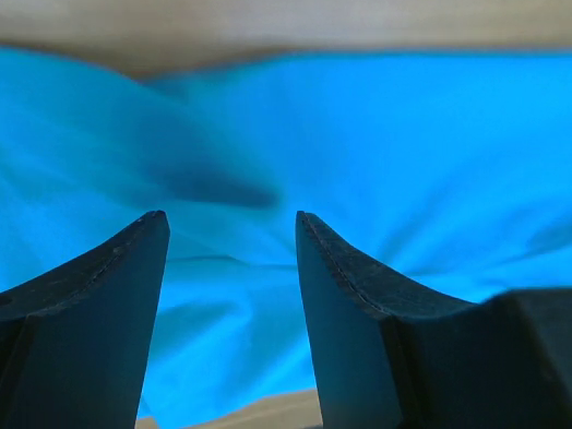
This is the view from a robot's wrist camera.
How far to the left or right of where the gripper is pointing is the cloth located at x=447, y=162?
0.102m to the right or so.
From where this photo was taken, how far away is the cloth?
About 0.205m from the camera.
